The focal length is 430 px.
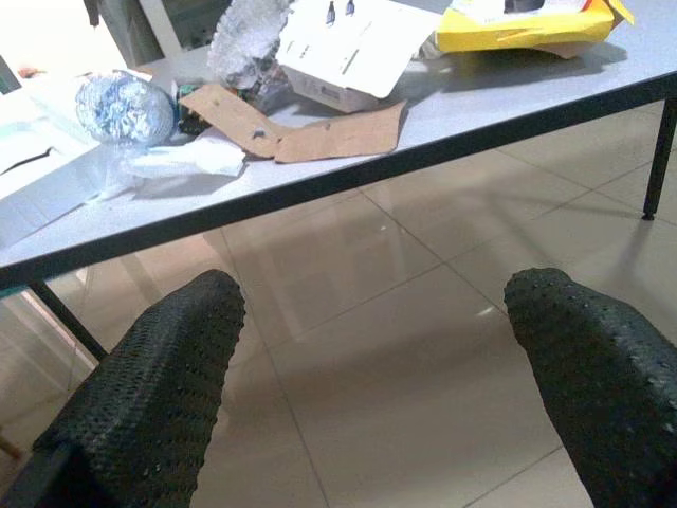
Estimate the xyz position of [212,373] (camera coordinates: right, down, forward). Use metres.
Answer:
(-0.024, 0.023, 0.081)

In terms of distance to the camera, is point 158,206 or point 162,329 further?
point 158,206

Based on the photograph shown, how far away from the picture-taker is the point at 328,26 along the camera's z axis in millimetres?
330

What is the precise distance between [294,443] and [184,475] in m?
0.888

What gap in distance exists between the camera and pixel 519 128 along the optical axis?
27.4 centimetres

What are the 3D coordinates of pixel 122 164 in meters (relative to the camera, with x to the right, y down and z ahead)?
(-0.156, -0.063, 0.304)

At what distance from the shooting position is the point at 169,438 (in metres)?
0.064

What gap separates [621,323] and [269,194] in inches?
9.08

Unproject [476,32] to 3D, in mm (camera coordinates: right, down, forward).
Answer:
(92, -151, 293)

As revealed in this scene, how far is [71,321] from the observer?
1020 millimetres

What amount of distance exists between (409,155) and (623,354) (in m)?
0.224

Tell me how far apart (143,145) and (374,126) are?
0.171 m

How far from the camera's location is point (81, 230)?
286 mm

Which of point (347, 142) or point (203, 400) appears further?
point (347, 142)

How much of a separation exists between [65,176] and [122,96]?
2.86 inches

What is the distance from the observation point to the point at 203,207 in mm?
273

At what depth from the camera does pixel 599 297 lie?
0.253 ft

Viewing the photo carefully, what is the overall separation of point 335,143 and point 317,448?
2.417 ft

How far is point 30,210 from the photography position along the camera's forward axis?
297 millimetres

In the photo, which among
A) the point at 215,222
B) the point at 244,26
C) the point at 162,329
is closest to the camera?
the point at 162,329

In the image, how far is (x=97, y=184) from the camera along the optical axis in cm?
32.2

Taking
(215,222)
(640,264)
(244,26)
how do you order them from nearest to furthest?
1. (215,222)
2. (244,26)
3. (640,264)
